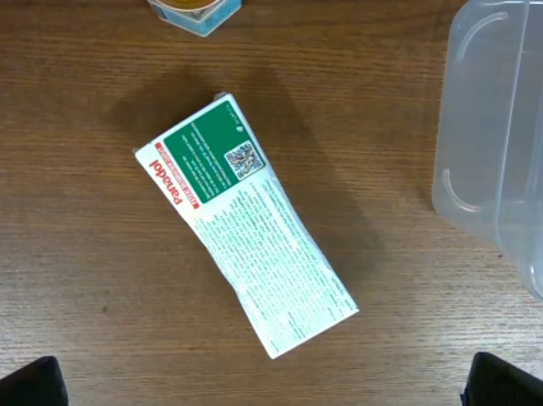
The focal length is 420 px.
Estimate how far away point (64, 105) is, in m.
0.20
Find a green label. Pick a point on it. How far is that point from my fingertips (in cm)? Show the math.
Where the fingertips would meet: pixel (265, 378), depth ~ 9.5 cm
Green label: pixel (212, 148), depth ~ 18.5 cm
Forward = object depth - fingertip depth = 18.5 - 9.5 = 9.0 cm
Right of the fingertips ~ -2.4 cm
Down from the fingertips ~ -7.1 cm
Straight-line distance = sqrt(forward**2 + right**2 + down**2) = sqrt(9.0**2 + (-2.4)**2 + (-7.1)**2) = 11.7 cm
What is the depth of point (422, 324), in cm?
24.2
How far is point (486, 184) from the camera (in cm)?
22.6
